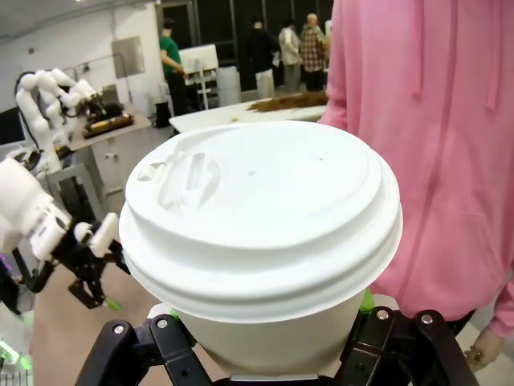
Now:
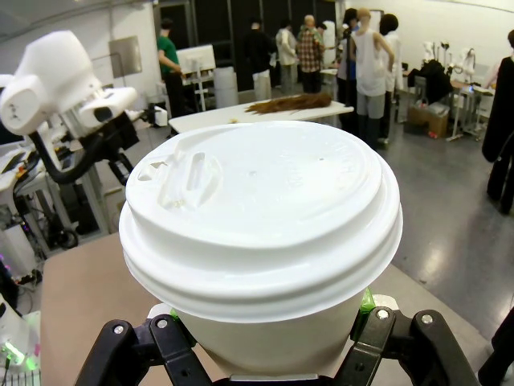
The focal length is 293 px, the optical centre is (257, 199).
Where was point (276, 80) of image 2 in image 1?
[279, 80]
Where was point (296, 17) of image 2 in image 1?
[299, 16]
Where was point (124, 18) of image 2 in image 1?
[127, 19]
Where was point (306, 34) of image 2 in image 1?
[309, 33]
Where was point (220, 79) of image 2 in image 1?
[223, 78]
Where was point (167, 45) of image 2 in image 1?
[169, 45]
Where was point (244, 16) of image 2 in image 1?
[247, 15]
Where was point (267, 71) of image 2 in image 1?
[270, 70]
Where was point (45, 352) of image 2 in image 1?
[39, 352]
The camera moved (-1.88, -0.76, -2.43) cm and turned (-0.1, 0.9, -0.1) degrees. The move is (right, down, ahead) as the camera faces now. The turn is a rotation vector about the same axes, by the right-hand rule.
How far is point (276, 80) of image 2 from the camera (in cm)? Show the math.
In image 1: (279, 80)
Lens distortion: too large to triangulate
Estimated depth: about 504.7 cm
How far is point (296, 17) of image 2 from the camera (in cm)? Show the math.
In image 1: (299, 16)
Lens distortion: too large to triangulate
Estimated depth: about 537.4 cm
